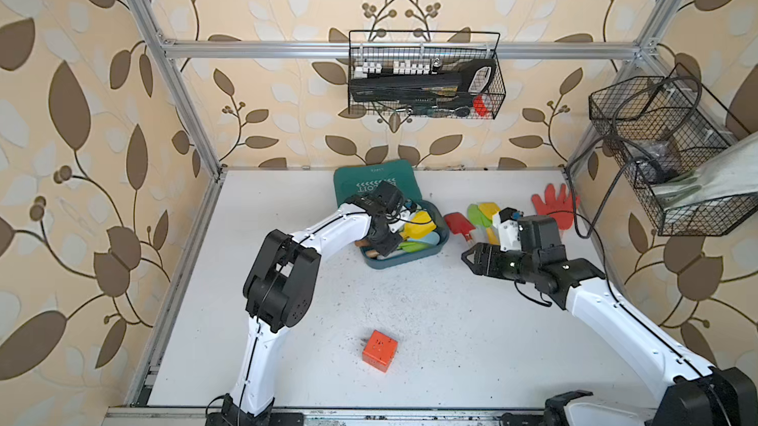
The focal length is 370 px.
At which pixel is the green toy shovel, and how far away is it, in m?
(473, 210), 1.121 m
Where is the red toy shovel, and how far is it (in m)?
(456, 221), 1.095 m
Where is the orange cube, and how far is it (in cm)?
(380, 352), 80.9 cm
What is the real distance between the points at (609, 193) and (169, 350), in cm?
102.9
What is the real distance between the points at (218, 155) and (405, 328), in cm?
82.2
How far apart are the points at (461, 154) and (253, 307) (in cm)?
86.0
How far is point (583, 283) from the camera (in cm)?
57.0
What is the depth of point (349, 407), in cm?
79.3
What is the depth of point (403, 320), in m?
0.913
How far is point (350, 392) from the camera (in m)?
0.811
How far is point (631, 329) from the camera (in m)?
0.494
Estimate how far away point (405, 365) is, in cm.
84.5
